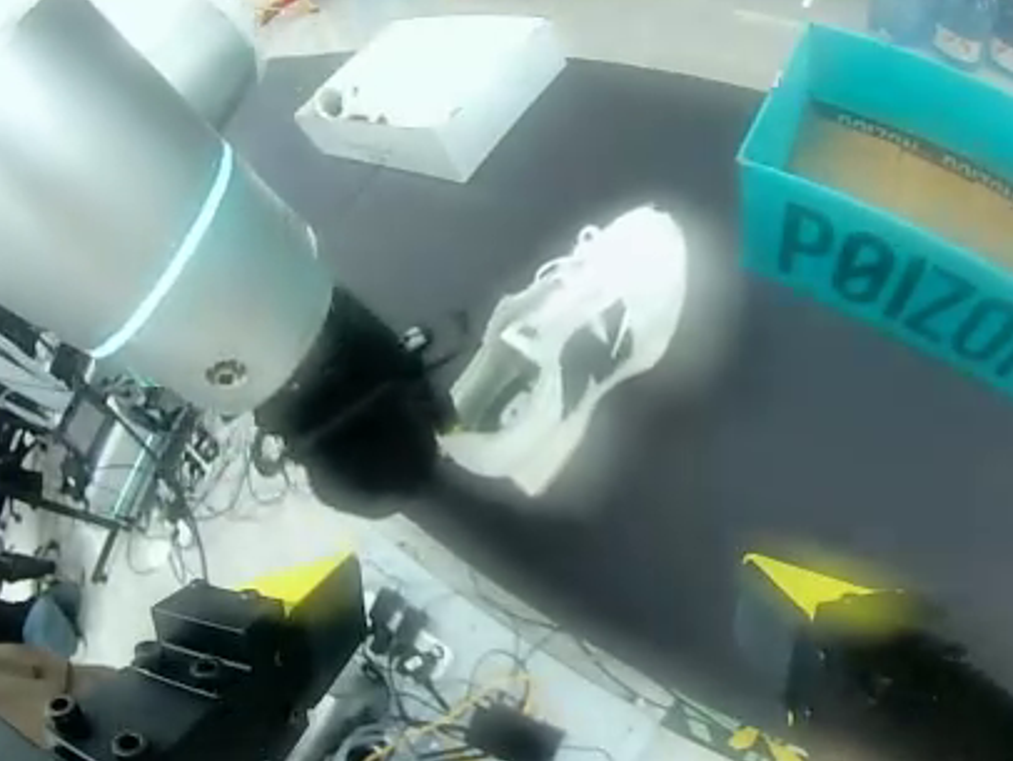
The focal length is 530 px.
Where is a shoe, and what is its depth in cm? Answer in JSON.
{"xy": [592, 323], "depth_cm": 39.9}
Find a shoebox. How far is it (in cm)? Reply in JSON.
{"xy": [914, 198], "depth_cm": 50.0}
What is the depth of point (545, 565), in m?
0.47
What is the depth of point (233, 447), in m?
1.62
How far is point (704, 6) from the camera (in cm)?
198.1
